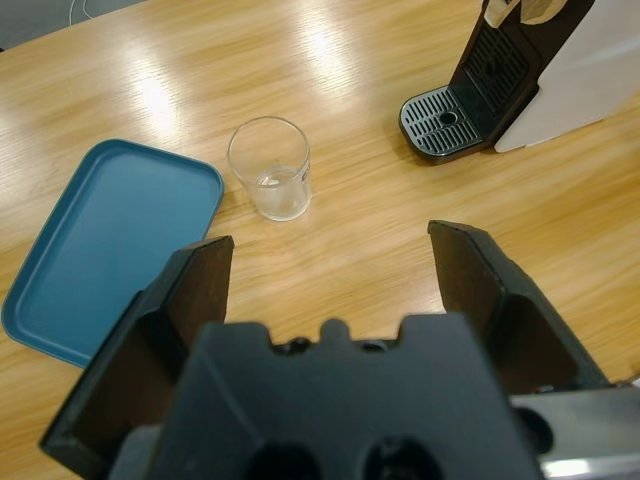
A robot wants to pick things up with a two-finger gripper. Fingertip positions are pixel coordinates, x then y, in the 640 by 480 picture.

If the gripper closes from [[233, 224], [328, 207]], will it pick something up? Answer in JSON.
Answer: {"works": false, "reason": "misses"}

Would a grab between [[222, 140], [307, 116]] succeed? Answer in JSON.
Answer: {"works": false, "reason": "slips"}

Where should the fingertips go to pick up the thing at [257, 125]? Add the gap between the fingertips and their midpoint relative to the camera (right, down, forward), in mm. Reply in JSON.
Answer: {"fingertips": [[225, 171], [315, 147]], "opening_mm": 90, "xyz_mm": [-54, -97, 288]}

